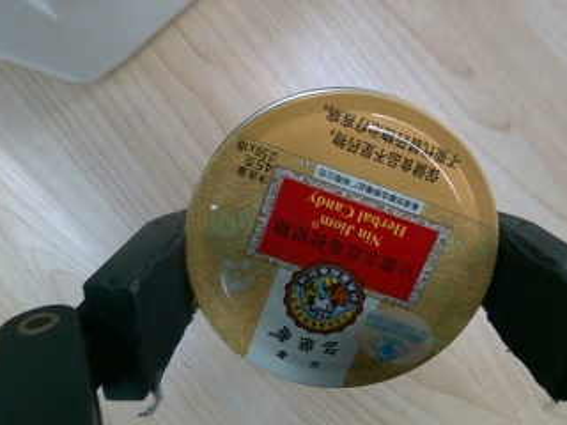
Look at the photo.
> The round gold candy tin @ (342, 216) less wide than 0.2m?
Yes.
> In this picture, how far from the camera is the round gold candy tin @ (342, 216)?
0.080m or so.
